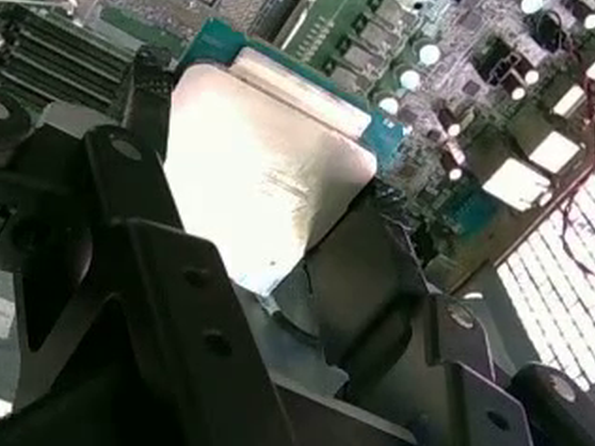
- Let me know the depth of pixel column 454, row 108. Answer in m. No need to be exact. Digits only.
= 0.32
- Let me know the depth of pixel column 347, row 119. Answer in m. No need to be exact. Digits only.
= 0.14
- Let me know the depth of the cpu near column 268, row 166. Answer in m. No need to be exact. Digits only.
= 0.15
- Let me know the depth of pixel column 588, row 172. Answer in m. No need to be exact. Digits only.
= 0.30
